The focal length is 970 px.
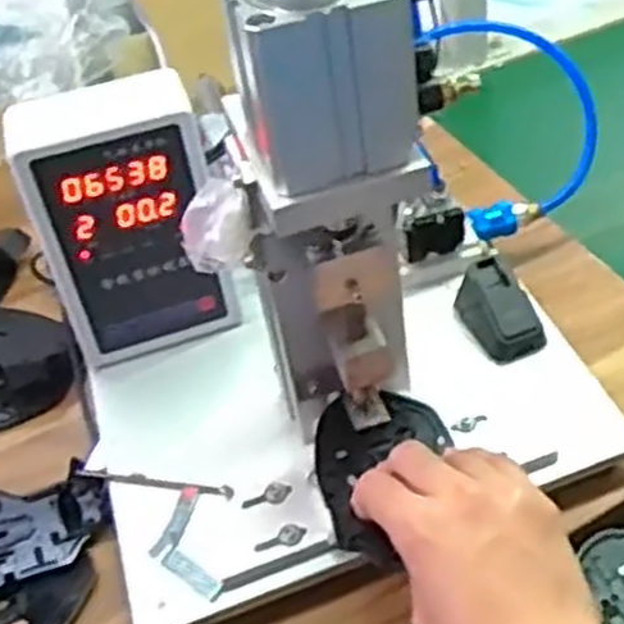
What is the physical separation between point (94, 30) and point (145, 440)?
48.3cm

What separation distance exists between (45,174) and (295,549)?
258mm

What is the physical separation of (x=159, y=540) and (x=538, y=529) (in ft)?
0.76

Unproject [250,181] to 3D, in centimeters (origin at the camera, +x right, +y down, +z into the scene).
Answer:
(-2.7, -5.9, 43.0)

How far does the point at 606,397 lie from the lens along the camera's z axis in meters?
0.60

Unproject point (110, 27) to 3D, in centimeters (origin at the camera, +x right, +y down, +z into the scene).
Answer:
(-19.7, -28.0, 94.6)

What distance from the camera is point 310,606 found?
55.5 centimetres

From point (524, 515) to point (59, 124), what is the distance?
1.178ft

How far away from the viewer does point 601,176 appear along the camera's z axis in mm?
1043

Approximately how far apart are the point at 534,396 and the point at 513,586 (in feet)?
0.68

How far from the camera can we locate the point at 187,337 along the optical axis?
0.69 m

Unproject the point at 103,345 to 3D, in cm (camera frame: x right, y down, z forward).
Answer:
(-13.8, 2.0, 66.9)

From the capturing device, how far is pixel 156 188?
609mm

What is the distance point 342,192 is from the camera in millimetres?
411

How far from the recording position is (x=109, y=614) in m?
0.57

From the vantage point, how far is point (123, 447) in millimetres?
629

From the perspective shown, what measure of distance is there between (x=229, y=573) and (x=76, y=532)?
11.4cm

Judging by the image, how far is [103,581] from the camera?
0.59 meters
